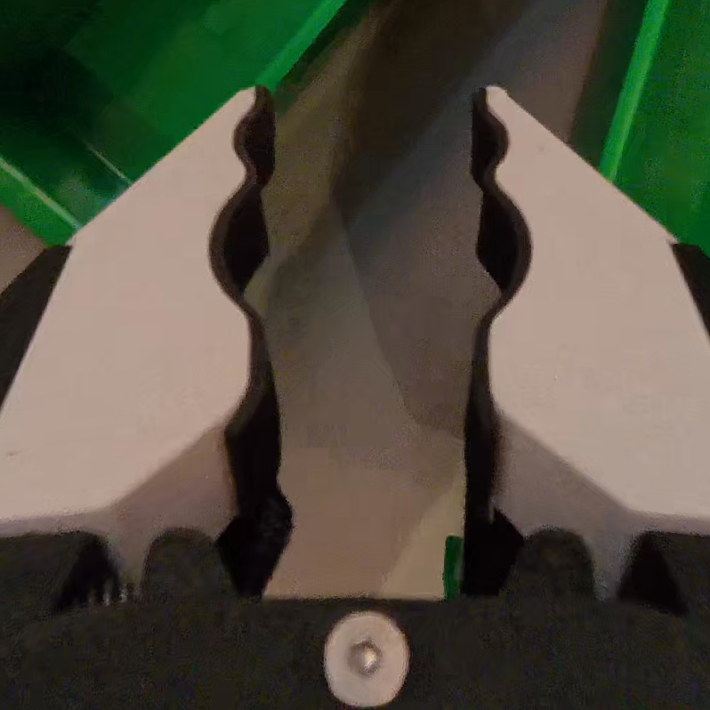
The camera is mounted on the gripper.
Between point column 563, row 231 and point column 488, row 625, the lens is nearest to point column 488, row 625.
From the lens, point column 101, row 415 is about 3.0 in away.
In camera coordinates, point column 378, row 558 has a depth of 11.8 in.
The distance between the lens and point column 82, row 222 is 8.4 in.
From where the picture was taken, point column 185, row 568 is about 2.5 in away.
